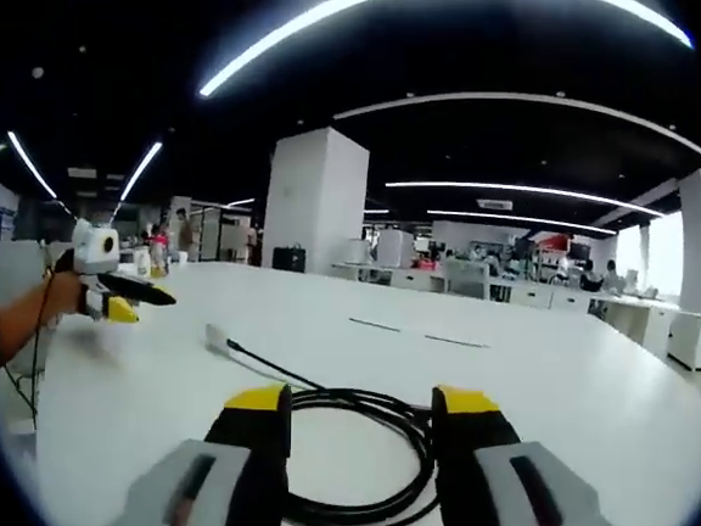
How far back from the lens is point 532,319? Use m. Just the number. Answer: 0.59
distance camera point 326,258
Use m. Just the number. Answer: 3.31
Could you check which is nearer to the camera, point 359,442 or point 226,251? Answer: point 359,442
